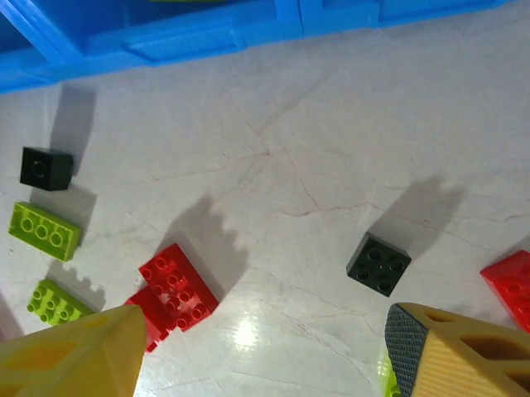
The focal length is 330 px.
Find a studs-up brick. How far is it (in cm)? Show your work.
Position in the image: (170, 275)
Opposite edges: (156, 256), (201, 319)
Size in pixels = sqrt((201 - 156)^2 + (319 - 256)^2) = 77 px
Physical size ≈ 6.1 cm
Distance from the camera = focal length * physical size / size in pixels = 330 * 6.1 / 77 = 26.1 cm
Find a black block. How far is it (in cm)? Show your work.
Position in the image: (46, 169)
Opposite edges: (44, 189), (49, 150)
Size in pixels = sqrt((49 - 44)^2 + (189 - 150)^2) = 39 px
Physical size ≈ 3.3 cm
Distance from the camera = focal length * physical size / size in pixels = 330 * 3.3 / 39 = 27.9 cm
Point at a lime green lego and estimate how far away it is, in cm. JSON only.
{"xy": [41, 229], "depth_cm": 28.9}
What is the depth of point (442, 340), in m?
0.068
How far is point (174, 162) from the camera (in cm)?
26.6
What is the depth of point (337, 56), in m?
0.230
